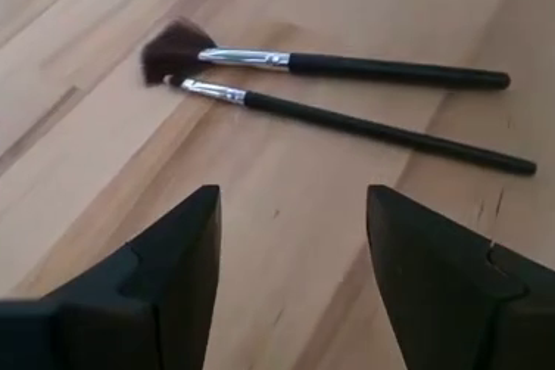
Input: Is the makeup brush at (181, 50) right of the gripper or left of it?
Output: Confirmed: left.
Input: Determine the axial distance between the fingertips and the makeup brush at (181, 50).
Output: I'd say 0.119 metres.
